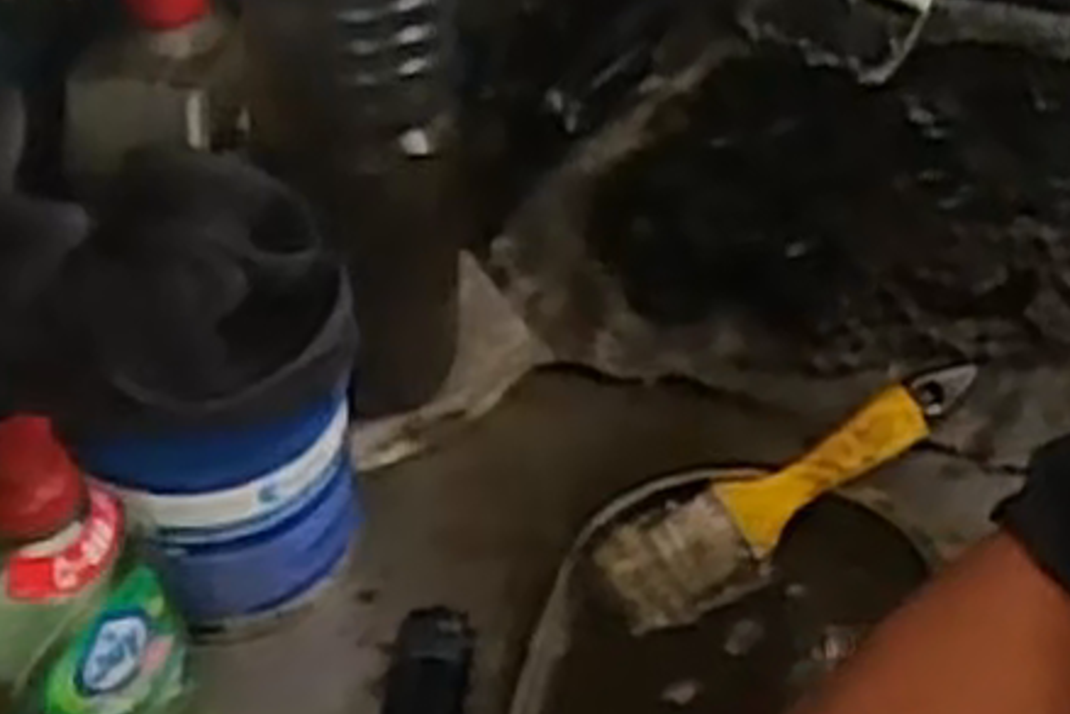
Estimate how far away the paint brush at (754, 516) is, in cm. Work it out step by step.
Opposite edges: (592, 566), (973, 376)
Actual span parallel to the image plane: about 16.2 cm
Apparent span = sqrt((973 - 592)^2 + (566 - 376)^2) = 426 px
Focal length: about 1890 px
Depth = focal length * actual span / apparent span = 1890 * 16.2 / 426 = 71.9 cm
